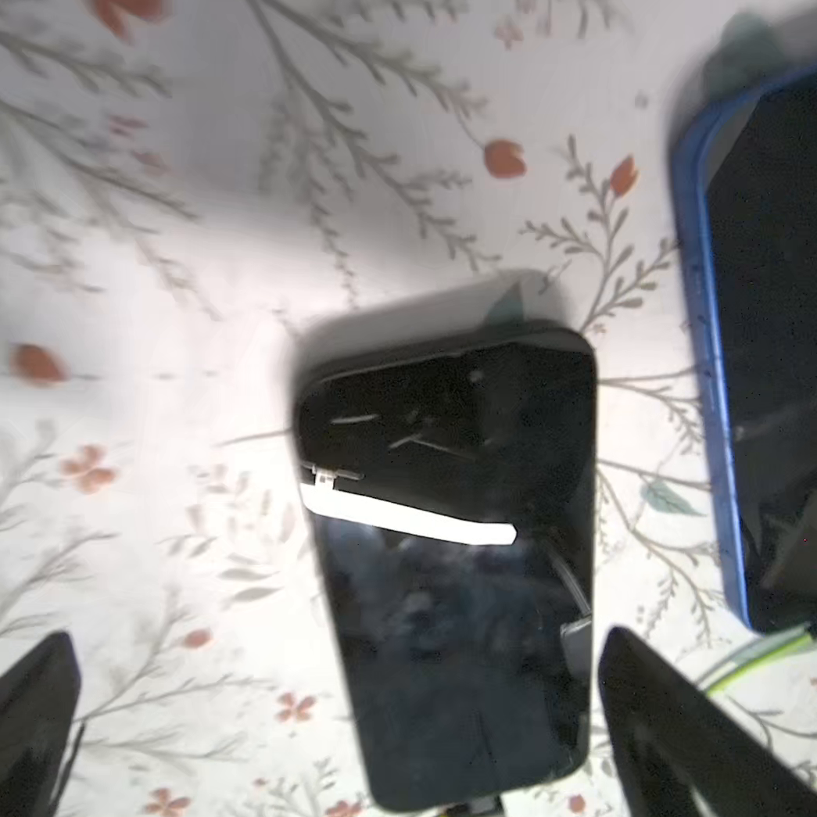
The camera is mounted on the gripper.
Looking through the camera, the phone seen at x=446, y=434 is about 12.4 cm away.
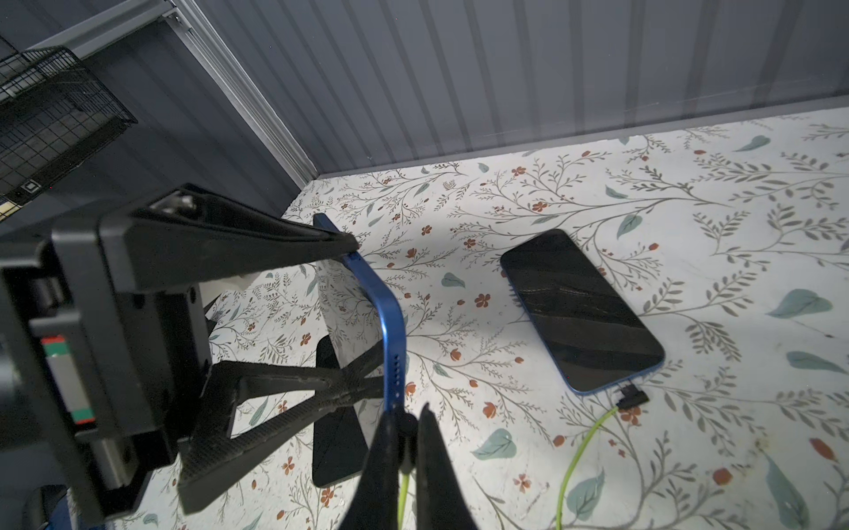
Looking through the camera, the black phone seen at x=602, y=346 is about 23.2 cm away.
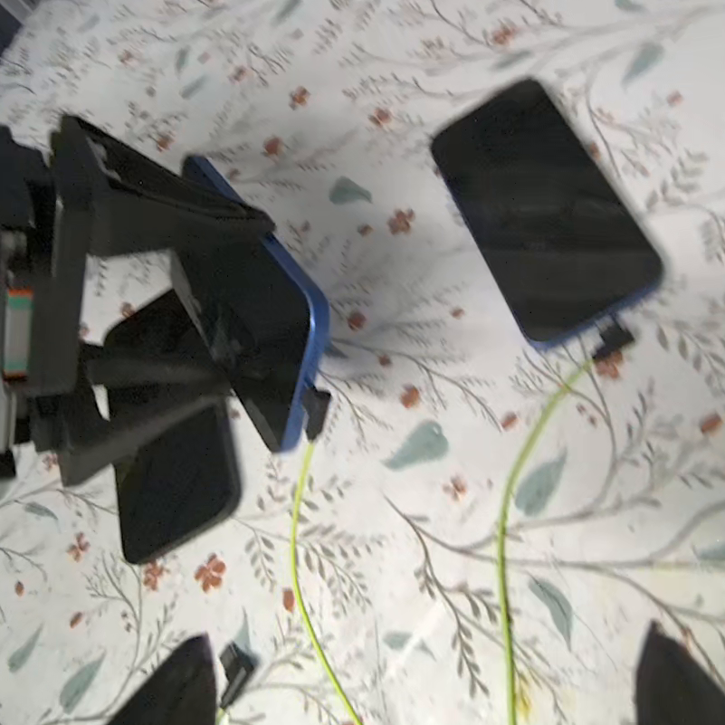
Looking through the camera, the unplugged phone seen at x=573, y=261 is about 29.5 cm away.
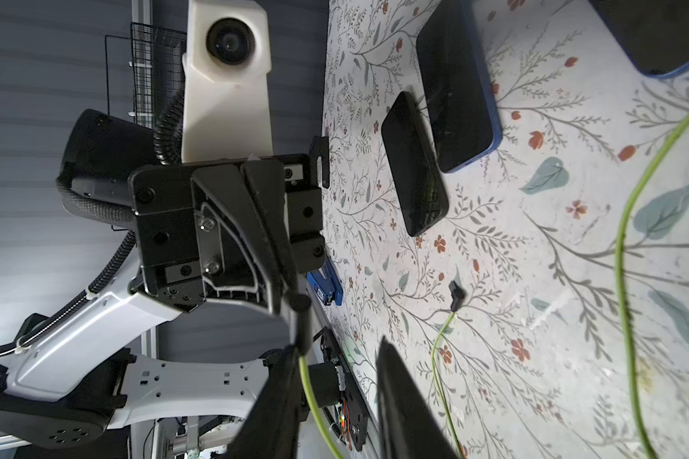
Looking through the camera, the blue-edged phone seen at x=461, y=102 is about 26.3 cm away.
